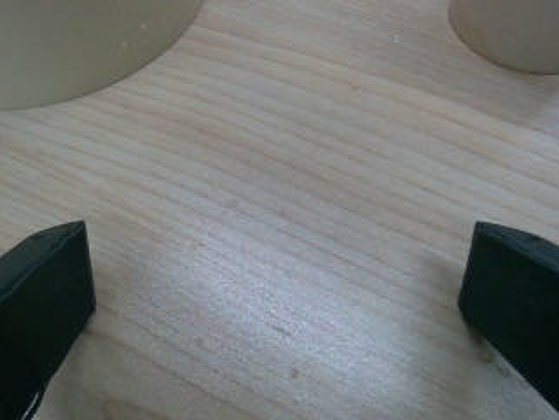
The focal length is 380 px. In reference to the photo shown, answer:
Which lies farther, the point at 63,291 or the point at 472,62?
the point at 472,62

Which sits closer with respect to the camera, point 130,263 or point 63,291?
point 63,291

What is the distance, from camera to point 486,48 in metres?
0.141

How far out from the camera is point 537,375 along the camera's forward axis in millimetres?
73

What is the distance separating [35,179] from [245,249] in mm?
69

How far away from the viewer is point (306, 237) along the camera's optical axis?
109 millimetres

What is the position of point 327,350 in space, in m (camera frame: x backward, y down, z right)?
(-0.096, 0.035, 0.012)

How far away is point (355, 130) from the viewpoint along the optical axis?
12.6cm

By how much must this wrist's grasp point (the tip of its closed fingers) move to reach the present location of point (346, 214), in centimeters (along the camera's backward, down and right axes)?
(0.0, -0.5, 2.2)

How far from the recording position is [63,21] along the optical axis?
0.334 feet

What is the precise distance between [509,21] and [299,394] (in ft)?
0.434

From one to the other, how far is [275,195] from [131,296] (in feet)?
0.162

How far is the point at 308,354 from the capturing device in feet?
0.313

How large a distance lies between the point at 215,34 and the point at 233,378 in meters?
0.119

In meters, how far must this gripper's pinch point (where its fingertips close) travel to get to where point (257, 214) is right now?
0.007

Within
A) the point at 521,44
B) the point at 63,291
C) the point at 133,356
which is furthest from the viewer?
the point at 521,44

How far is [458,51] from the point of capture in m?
0.145

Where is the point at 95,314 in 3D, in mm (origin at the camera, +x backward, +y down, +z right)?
(-95, 27, -48)

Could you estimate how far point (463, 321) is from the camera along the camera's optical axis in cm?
10.2

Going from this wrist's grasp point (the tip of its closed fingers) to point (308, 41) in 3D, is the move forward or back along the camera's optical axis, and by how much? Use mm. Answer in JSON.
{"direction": "forward", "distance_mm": 30}

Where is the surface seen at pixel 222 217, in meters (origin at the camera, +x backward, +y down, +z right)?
(-0.109, 0.002, -0.017)

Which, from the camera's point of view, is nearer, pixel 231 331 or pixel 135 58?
pixel 231 331

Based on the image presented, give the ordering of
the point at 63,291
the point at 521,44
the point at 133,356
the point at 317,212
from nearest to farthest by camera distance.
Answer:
the point at 63,291, the point at 133,356, the point at 317,212, the point at 521,44

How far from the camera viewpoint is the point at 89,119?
12.1 centimetres

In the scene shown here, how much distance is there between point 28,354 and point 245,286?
0.053 meters

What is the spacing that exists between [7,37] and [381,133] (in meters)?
0.114

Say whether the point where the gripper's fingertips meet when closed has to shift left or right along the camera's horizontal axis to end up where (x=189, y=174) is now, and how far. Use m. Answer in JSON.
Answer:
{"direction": "left", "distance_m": 0.025}
